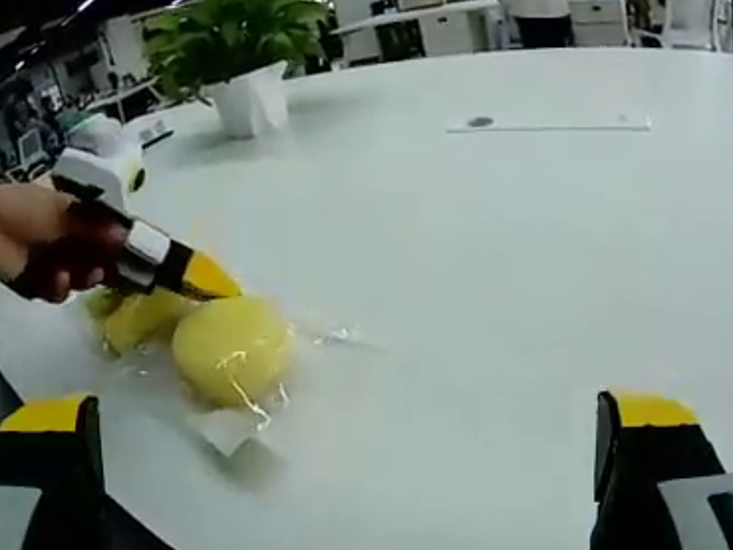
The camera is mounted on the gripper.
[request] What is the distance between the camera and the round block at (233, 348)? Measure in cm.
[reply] about 24.8 centimetres
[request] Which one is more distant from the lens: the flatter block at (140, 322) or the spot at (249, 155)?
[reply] the spot at (249, 155)
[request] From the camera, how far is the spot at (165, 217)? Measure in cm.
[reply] about 55.0 centimetres
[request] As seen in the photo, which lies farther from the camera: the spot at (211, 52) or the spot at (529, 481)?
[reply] the spot at (211, 52)
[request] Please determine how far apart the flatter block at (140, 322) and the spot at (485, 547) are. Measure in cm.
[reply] about 31.7 centimetres
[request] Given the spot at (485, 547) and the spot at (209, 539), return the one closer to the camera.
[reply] the spot at (485, 547)
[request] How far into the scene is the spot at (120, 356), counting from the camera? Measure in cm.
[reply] about 32.4 centimetres
